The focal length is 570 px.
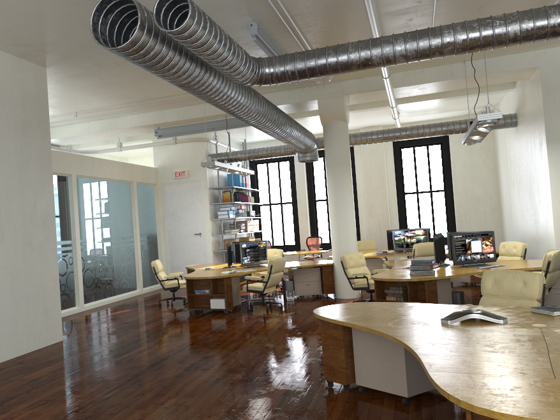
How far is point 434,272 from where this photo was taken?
8920 mm

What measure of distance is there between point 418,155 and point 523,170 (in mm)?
12444

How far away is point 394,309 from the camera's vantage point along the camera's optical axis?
587cm

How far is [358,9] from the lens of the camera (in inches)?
311

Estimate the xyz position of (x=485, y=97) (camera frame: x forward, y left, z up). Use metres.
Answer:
(15.33, -5.02, 2.81)

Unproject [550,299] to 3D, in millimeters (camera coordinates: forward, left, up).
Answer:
(9684, -4102, -1392)

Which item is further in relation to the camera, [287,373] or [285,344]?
[285,344]

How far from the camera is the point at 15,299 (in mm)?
7584

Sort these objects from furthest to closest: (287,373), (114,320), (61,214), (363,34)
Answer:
(61,214), (114,320), (363,34), (287,373)

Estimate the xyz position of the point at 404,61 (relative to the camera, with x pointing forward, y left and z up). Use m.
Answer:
(6.77, -1.37, 1.67)

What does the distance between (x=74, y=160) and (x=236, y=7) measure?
20.9ft

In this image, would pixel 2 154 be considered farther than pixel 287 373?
Yes

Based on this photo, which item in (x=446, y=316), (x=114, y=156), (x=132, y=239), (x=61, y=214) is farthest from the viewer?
(x=114, y=156)

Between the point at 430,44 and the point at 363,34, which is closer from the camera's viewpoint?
the point at 430,44

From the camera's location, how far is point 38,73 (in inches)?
335

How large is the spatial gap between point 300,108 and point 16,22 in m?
7.14

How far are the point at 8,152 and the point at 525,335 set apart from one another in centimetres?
671

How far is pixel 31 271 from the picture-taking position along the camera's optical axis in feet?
26.2

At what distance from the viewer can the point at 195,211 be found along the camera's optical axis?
1605 cm

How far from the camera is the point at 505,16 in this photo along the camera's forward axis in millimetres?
6465

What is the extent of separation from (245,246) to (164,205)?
4.95m

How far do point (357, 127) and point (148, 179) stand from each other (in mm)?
6782

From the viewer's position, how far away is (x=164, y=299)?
529 inches
